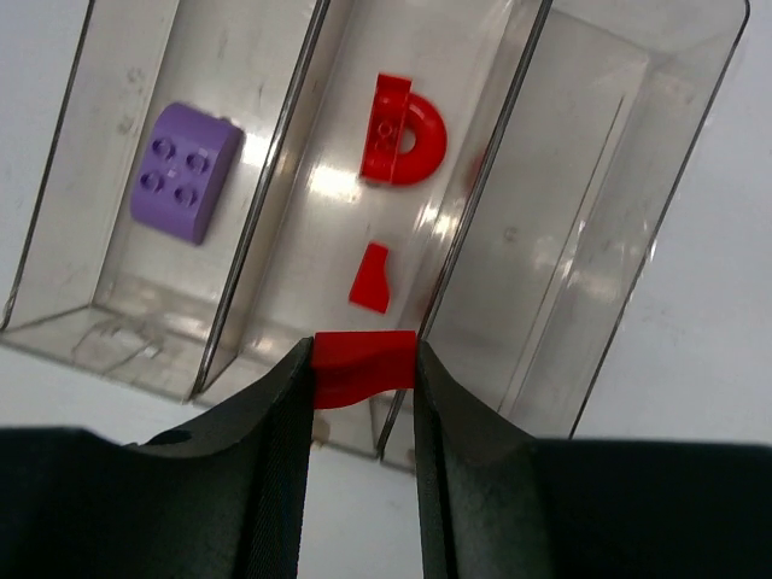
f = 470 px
If a fog effect that thickens with distance were added to this image, which of the red wedge or the red lego at 364,366 would stay more clearly visible?
Options: the red wedge | the red lego
the red lego
If detections are sorted by top-left-origin y in descending order, which comes first, the red wedge or the red lego at 364,366?
Options: the red lego | the red wedge
the red lego
Measuring each object's horizontal distance from the right edge of the image, which is farther, the purple brick at 185,169 or the red lego at 364,366?
Options: the red lego | the purple brick
the purple brick
Would it be correct to say the red lego at 364,366 sits farther from the lens than the red arch?
Options: yes | no
no
Which way, right or left, would the purple brick at 185,169 travel in the picture if someone kicked it straight away from the red lego at 364,366?
Options: right | left
left
